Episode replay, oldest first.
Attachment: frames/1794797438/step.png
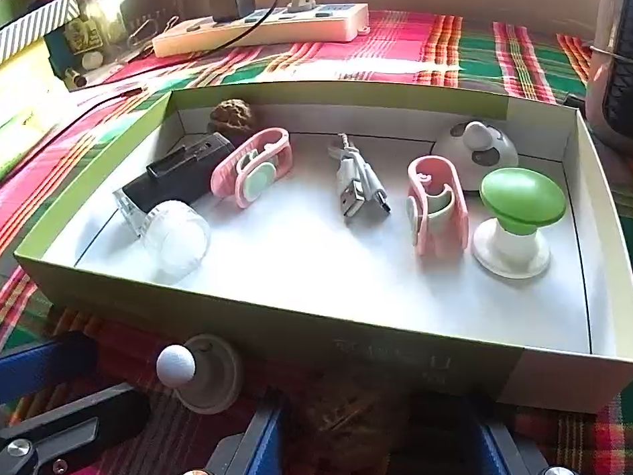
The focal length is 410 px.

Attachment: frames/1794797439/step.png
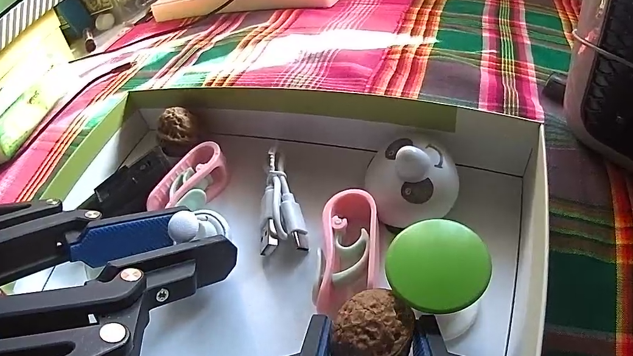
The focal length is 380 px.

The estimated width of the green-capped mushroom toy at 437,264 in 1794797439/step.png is 0.034 metres.
